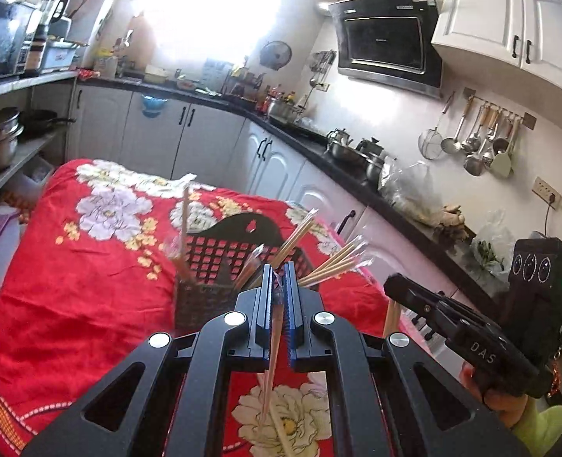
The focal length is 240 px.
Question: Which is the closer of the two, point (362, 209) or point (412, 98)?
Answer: point (362, 209)

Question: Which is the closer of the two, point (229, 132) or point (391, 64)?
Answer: point (391, 64)

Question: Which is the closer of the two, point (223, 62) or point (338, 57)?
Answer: point (338, 57)

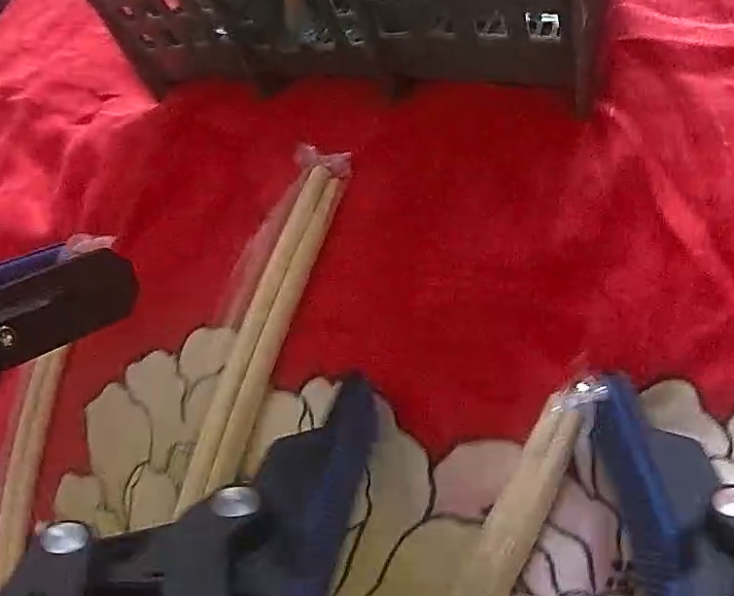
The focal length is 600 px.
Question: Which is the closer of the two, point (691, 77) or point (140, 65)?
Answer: point (691, 77)

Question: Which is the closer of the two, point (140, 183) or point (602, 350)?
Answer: point (602, 350)

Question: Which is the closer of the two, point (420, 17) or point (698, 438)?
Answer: point (698, 438)

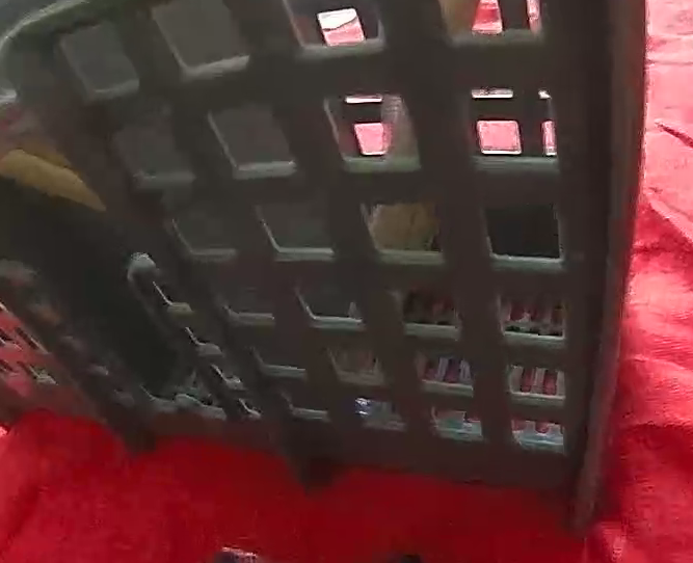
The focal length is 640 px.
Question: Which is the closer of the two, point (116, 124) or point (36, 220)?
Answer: point (116, 124)

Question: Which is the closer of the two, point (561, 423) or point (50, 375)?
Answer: point (561, 423)

